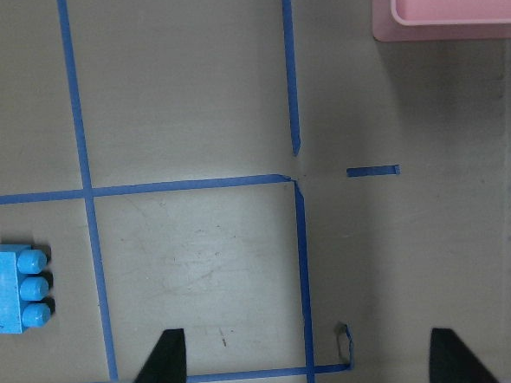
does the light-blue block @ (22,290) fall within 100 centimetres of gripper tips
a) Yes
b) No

a)

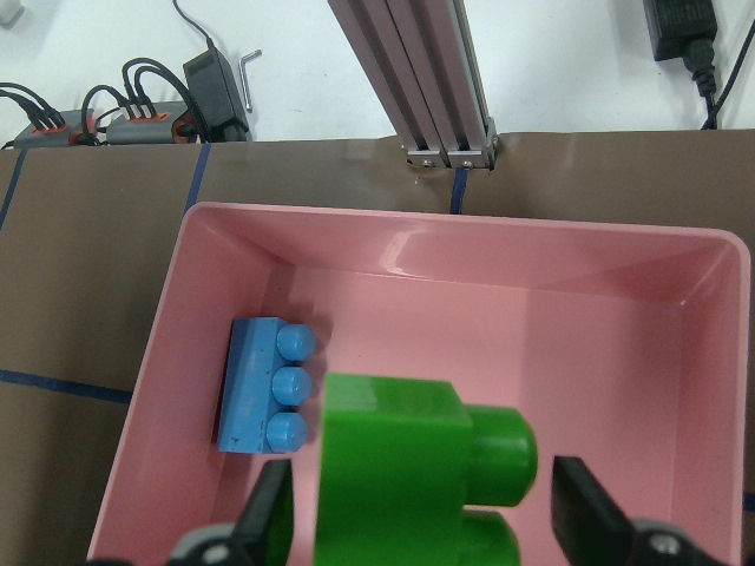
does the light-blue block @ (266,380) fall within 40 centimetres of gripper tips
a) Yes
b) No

a)

